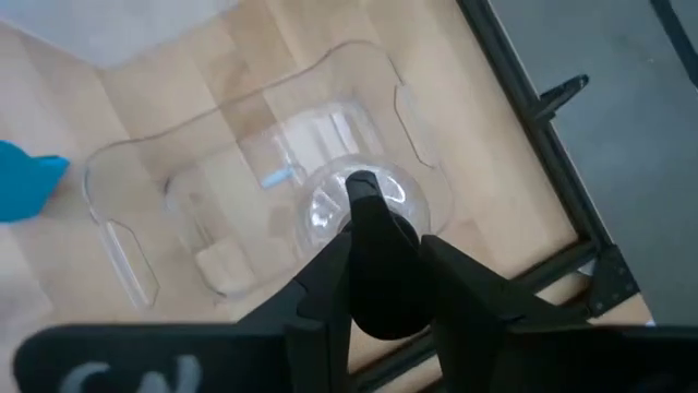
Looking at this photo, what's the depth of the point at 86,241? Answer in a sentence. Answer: That's 35.2 centimeters.
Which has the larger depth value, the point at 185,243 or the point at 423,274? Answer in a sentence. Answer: The point at 185,243 sits farther back.
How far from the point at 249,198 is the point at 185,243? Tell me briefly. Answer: Close to 7.9 centimeters.
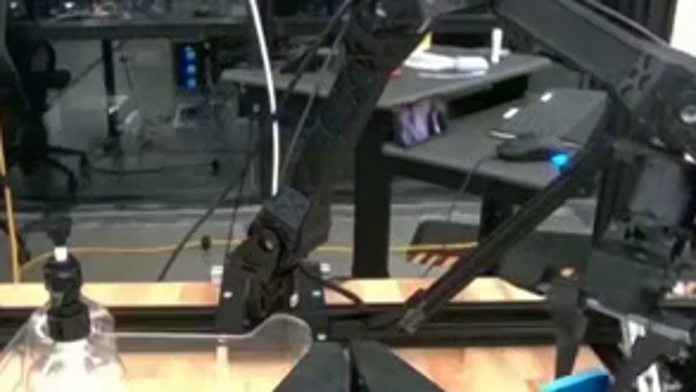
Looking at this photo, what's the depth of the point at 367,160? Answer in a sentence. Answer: That's 143.3 centimeters.
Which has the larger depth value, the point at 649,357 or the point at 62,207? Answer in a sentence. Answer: The point at 62,207 sits farther back.
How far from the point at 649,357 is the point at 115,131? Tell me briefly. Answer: Close to 324.9 centimeters.
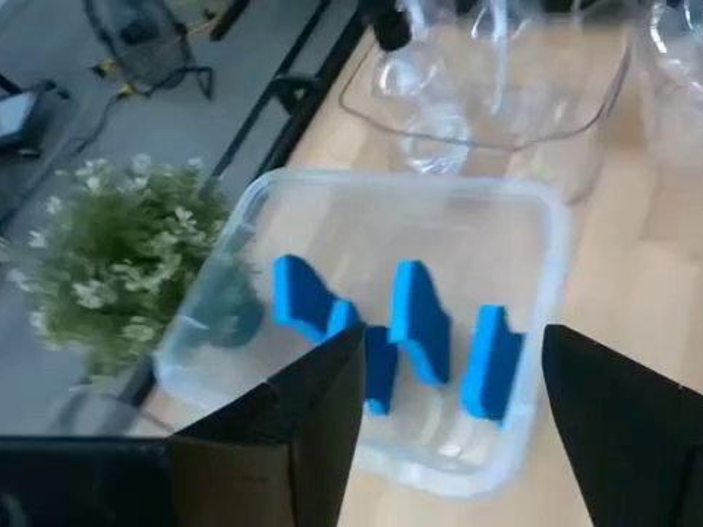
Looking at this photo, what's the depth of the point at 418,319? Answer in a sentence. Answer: That's 34.9 centimeters.
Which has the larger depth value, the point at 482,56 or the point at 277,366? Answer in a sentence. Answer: The point at 482,56 sits farther back.
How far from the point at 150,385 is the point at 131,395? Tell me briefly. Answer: Close to 2.1 centimeters.
